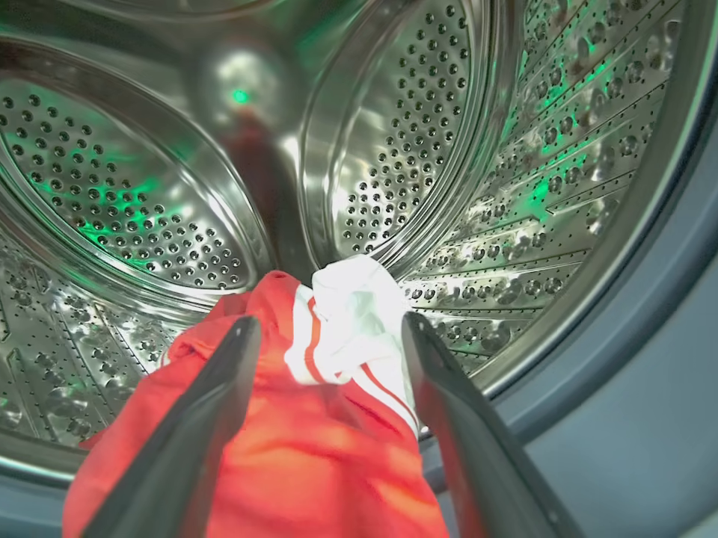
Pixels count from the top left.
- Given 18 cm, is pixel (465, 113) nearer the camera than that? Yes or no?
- no
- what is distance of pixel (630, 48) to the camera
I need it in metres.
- approximately 0.245 m
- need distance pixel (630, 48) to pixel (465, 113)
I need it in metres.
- approximately 0.160 m
